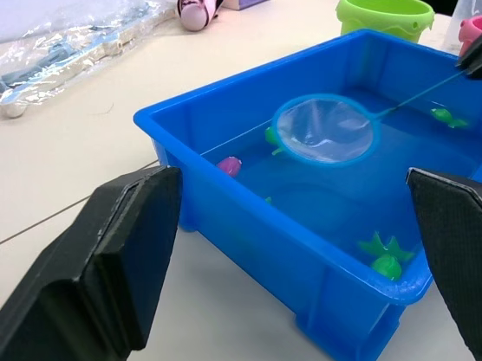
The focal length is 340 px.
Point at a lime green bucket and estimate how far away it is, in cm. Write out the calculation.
Pixel: (400, 16)
Endpoints: (336, 10), (433, 21)
Span in the image = √((433 − 336)² + (21 − 10)²) = 98 px
Real span ≈ 11.9 cm
Distance = focal length × real span ÷ span in the image = 340 × 11.9 ÷ 98 = 41.3 cm
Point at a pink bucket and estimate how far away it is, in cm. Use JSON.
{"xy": [474, 26], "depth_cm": 39.6}
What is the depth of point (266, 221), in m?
0.16
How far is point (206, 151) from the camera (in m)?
0.27
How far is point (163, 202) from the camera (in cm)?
7.8
